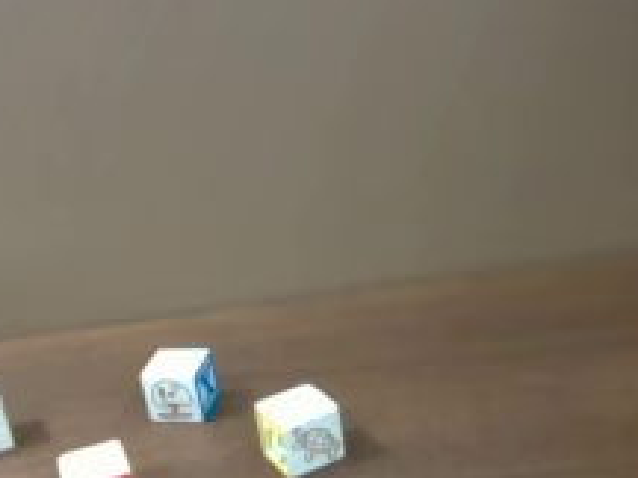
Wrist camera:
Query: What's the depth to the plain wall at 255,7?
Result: roughly 57.7 cm
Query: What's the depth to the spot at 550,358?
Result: roughly 52.4 cm
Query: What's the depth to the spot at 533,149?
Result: roughly 62.0 cm
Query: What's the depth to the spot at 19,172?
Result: roughly 60.3 cm
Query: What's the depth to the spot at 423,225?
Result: roughly 63.5 cm
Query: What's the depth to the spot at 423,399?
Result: roughly 50.0 cm
